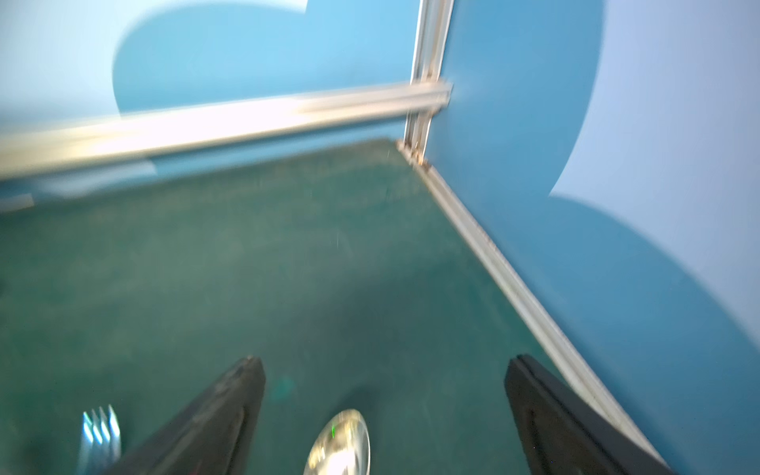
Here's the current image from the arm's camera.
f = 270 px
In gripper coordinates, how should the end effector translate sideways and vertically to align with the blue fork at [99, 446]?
Left by 8.3 in, down by 5.2 in
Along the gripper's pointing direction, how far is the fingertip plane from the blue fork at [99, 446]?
1.8 in
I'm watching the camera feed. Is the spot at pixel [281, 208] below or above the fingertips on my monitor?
Above
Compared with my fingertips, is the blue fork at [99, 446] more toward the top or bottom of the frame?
Bottom
